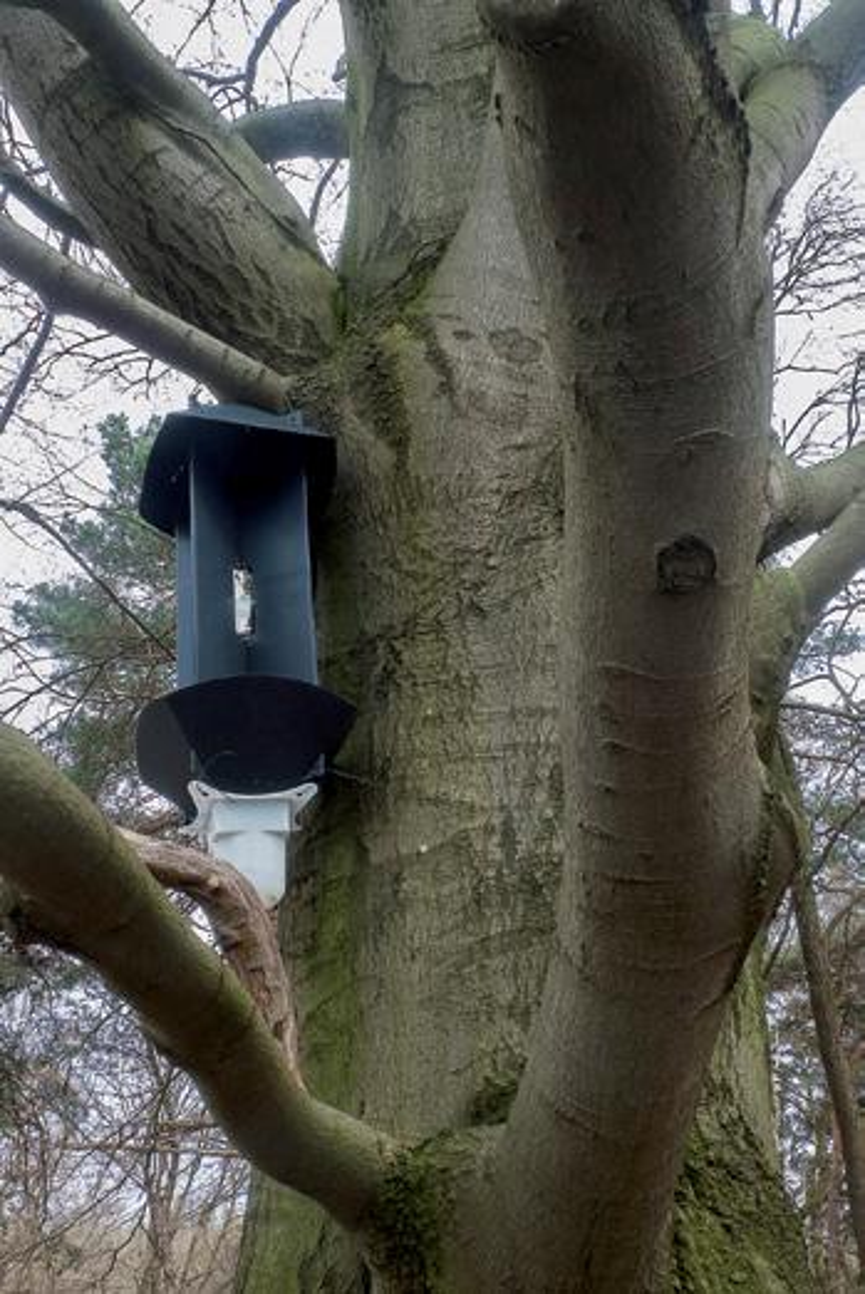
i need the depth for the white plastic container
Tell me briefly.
Maybe 2.80 m.
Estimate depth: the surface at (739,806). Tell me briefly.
Somewhere near 2.14 m.
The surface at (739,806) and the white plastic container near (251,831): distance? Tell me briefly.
roughly 0.86 m
